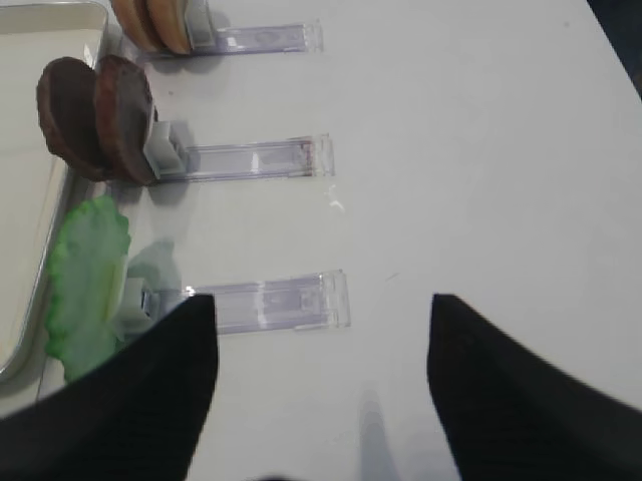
Operator: What is the direct line distance between the spot at x=381, y=233 and the spot at x=530, y=72 (inches)?
Robot: 8.7 in
Operator: What is the depth separation between the spot at x=582, y=399 and the spot at x=546, y=178, the farther of the two (inches)?
Robot: 12.3 in
Operator: Of the spot at x=59, y=191 and the spot at x=530, y=72, which has the smaller depth?
Robot: the spot at x=59, y=191
Operator: The spot at x=93, y=151 and the spot at x=582, y=399: distance (inches)?
Robot: 13.4 in
Operator: How far would I have to move to get from the spot at x=611, y=256 to the spot at x=59, y=191 in a straight line (inches)?
Robot: 15.7 in
Operator: The spot at x=381, y=233 is how far from the camera (inches)?
Robot: 14.3 in
